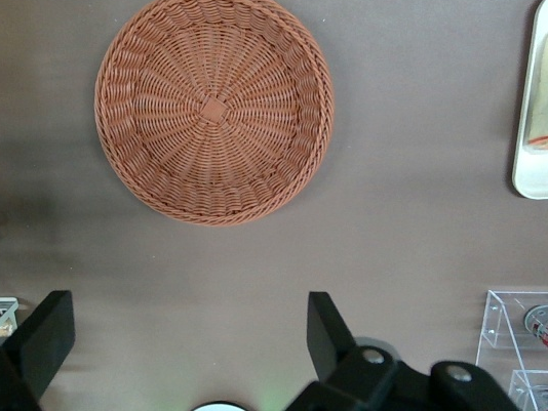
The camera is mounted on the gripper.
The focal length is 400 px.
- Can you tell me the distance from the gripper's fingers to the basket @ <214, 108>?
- 38.6 cm
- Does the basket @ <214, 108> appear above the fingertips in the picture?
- yes
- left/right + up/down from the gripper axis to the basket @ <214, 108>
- right: 0.3 cm / up: 7.3 cm
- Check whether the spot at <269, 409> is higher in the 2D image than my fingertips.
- no
